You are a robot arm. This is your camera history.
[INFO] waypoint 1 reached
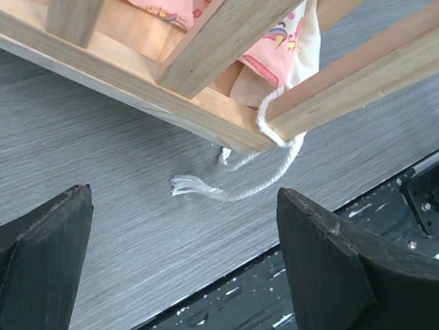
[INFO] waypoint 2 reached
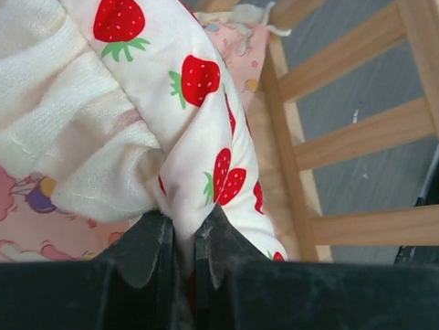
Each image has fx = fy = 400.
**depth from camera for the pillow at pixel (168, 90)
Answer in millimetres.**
Roughly 105 millimeters

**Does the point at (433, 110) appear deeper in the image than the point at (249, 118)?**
Nope

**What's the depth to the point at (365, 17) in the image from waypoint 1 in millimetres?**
Roughly 559 millimeters

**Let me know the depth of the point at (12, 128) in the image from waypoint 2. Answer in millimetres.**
Roughly 104 millimeters

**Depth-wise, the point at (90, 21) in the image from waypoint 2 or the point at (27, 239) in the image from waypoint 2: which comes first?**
The point at (90, 21) in the image from waypoint 2

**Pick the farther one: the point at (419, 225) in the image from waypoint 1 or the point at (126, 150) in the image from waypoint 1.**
The point at (419, 225) in the image from waypoint 1

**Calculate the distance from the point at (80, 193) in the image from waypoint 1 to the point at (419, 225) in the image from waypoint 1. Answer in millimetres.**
Roughly 479 millimeters

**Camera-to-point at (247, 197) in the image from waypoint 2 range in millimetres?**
Roughly 144 millimeters

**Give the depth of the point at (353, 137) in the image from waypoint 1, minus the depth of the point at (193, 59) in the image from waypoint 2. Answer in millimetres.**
385 millimeters

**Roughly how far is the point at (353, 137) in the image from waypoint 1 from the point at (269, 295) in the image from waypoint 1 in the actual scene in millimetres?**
Roughly 222 millimeters

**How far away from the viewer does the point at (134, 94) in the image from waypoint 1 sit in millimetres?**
Roughly 255 millimeters

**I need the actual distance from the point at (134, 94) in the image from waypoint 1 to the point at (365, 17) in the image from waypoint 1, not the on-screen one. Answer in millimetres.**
Roughly 431 millimeters

